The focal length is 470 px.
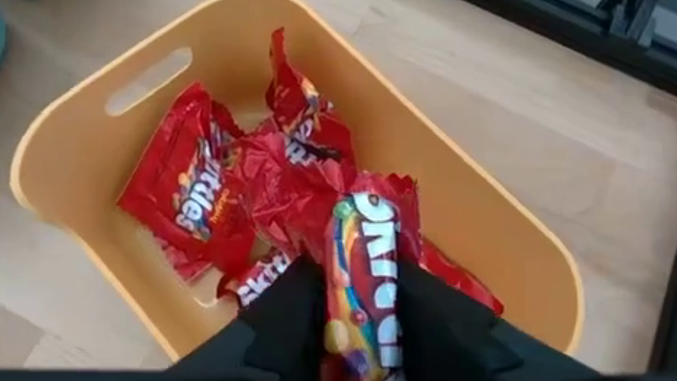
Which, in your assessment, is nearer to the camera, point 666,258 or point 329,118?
point 329,118

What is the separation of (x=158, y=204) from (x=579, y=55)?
0.934ft

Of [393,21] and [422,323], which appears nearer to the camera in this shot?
[422,323]

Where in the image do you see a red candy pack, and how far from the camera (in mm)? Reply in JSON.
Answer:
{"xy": [361, 268], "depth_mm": 87}

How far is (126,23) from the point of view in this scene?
0.290 meters

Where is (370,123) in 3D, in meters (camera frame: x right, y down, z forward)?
(0.015, -0.032, 0.224)

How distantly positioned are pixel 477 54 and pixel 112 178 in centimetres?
23.7

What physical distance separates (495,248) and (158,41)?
0.172m

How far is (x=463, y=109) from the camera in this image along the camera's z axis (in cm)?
29.8

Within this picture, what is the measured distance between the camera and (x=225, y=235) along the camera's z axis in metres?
0.225

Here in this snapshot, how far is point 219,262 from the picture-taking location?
9.20 inches

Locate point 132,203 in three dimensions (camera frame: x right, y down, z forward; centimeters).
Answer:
(-10.6, 0.7, 23.4)

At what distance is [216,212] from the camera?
0.722ft

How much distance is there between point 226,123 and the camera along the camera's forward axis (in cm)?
23.2

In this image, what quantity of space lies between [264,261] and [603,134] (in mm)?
228

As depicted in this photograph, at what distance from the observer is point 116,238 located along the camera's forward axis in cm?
23.4

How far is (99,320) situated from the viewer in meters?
0.233

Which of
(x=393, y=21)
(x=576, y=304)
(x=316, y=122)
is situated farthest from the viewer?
(x=393, y=21)
